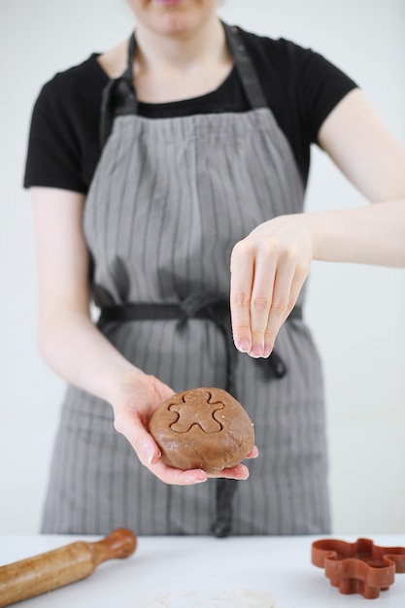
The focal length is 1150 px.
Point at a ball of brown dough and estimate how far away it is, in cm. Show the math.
Location: (202, 430)
Edge pixels: (150, 424), (253, 436)
Apparent span = √((253 - 150)² + (436 - 424)²) = 104 px
Actual span ≈ 11.2 cm
Distance from the camera = focal length · actual span / apparent span = 1150 · 11.2 / 104 = 123.8 cm
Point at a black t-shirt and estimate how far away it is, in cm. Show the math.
Location: (85, 84)
Edge pixels: (30, 137), (348, 79)
Apparent span = √((348 - 30)² + (137 - 79)²) = 323 px
Actual span ≈ 42.4 cm
Distance from the camera = focal length · actual span / apparent span = 1150 · 42.4 / 323 = 151.0 cm
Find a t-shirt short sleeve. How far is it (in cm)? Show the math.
Location: (66, 130)
Edge pixels: (52, 186), (86, 60)
Apparent span = √((86 - 52)² + (186 - 60)²) = 131 px
Actual span ≈ 17.2 cm
Distance from the camera = focal length · actual span / apparent span = 1150 · 17.2 / 131 = 151.0 cm
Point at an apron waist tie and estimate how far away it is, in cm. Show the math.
Location: (223, 323)
Edge pixels: (181, 302), (231, 529)
Apparent span = √((231 - 181)² + (529 - 302)²) = 232 px
Actual span ≈ 29.5 cm
Distance from the camera = focal length · actual span / apparent span = 1150 · 29.5 / 232 = 146.2 cm
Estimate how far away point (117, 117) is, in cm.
150.4
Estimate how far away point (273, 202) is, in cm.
148.4
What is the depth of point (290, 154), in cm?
149.7
